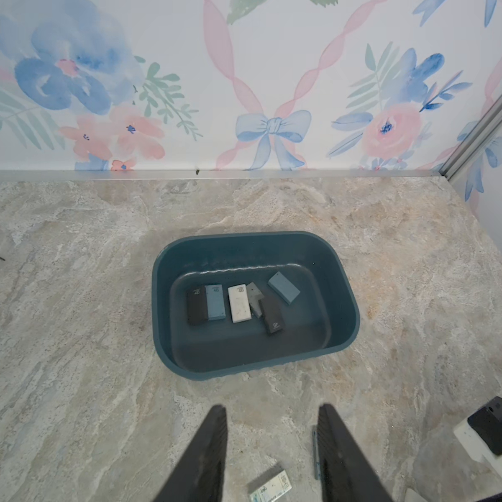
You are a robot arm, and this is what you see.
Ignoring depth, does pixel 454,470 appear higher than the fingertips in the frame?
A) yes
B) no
B
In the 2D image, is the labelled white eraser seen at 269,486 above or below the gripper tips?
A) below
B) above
A
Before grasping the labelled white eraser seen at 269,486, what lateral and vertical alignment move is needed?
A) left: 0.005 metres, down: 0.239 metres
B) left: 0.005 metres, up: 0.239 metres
A
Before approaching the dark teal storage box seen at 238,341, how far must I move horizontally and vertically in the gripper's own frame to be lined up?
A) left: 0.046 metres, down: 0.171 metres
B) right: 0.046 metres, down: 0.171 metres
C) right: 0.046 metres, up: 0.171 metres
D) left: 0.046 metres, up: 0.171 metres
A
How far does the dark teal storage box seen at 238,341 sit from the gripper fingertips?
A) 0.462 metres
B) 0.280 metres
B
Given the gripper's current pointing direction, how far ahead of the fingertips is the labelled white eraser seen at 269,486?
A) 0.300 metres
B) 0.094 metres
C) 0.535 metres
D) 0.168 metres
B
